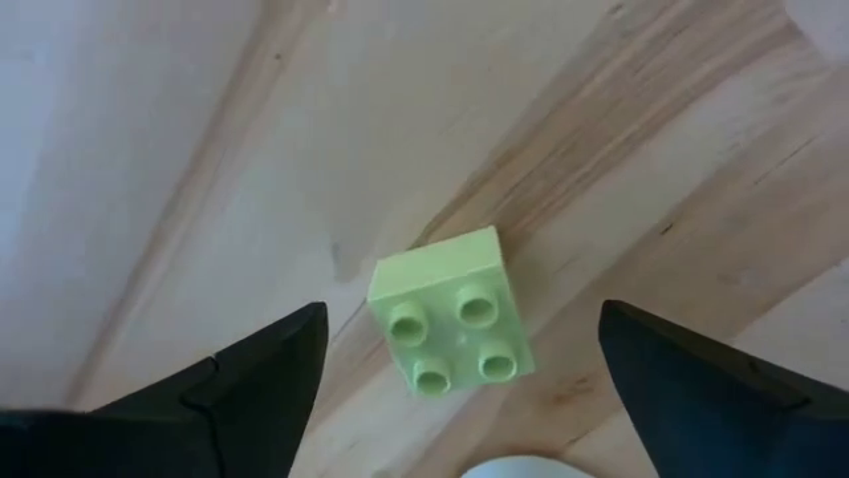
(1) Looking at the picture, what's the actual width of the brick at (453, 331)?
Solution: 3cm
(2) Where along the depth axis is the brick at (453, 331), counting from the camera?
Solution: 10cm
